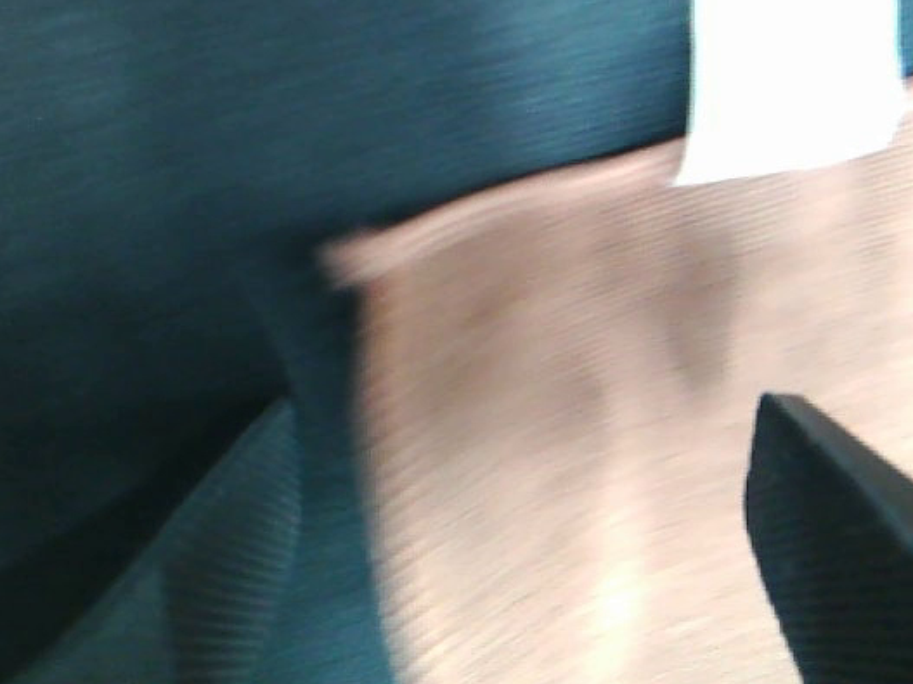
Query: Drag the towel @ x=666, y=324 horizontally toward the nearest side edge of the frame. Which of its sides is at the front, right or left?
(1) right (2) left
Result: (1)
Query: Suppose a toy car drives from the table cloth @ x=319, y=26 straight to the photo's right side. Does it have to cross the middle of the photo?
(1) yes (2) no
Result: (1)
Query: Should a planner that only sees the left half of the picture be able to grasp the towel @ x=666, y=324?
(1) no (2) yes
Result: (1)
